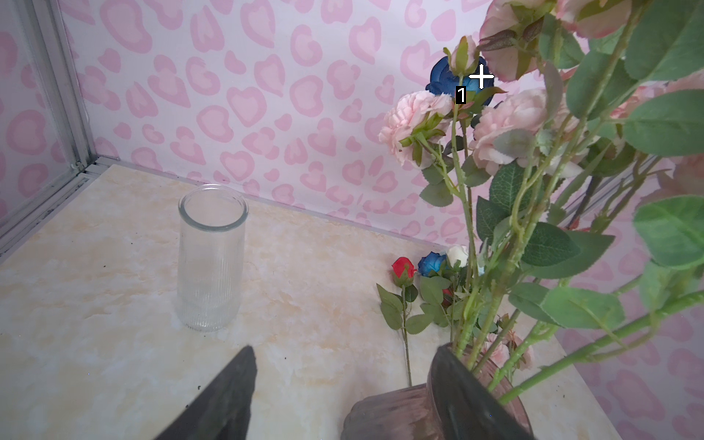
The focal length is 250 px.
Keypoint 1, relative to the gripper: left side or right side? Aligning the TCP with keypoint 1 requires a shift to the right.
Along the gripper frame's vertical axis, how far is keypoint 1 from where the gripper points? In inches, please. According to the wrist camera, keypoint 1 sits relative to the claw's center line at 3.8 inches up.
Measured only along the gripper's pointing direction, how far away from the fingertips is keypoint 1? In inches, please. The approach depth from the fingertips to keypoint 1 is about 8.6 inches.
